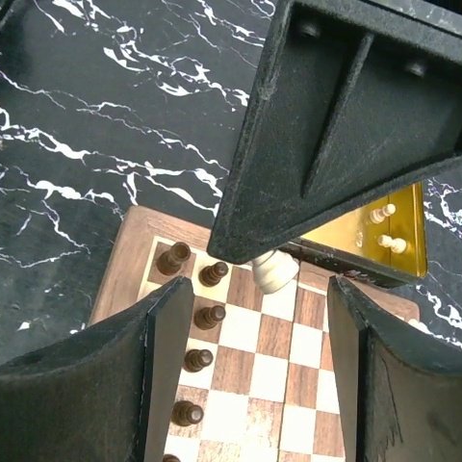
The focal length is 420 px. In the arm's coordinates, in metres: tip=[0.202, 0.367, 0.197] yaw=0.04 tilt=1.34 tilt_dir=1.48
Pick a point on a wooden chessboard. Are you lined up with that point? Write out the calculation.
Wooden chessboard: pixel (265, 395)
Spot straight below the gripper: (135, 353)
Error right in the image ~ 0.089 m
Error up in the image ~ -0.026 m
Image right, in the arm's axes = (cos(yaw), sin(yaw)) = (cos(0.04), sin(0.04)) = (0.999, 0.040)
Image up, in the arm's axes = (-sin(yaw), cos(yaw)) = (-0.040, 0.999)
Move = error right * image right + error up * image up = 0.089 * (0.999, 0.040) + (-0.026) * (-0.040, 0.999) = (0.090, -0.022) m
New position = tip + move = (0.202, 0.367) + (0.090, -0.022) = (0.292, 0.345) m
Length of the move = sqrt(0.090**2 + (-0.022)**2) = 0.093 m
Lined up (within 0.02 m)? 0.093 >= 0.02, so no
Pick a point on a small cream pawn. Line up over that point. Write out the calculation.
Small cream pawn: pixel (396, 244)
Spot straight below the gripper: (135, 353)
Error right in the image ~ 0.237 m
Error up in the image ~ 0.121 m
Image right, in the arm's axes = (cos(yaw), sin(yaw)) = (cos(0.04), sin(0.04)) = (0.999, 0.040)
Image up, in the arm's axes = (-sin(yaw), cos(yaw)) = (-0.040, 0.999)
Move = error right * image right + error up * image up = 0.237 * (0.999, 0.040) + 0.121 * (-0.040, 0.999) = (0.232, 0.130) m
New position = tip + move = (0.202, 0.367) + (0.232, 0.130) = (0.434, 0.497) m
Length of the move = sqrt(0.232**2 + 0.130**2) = 0.266 m
Lined up before the move (within 0.02 m)? 0.266 >= 0.02, so no
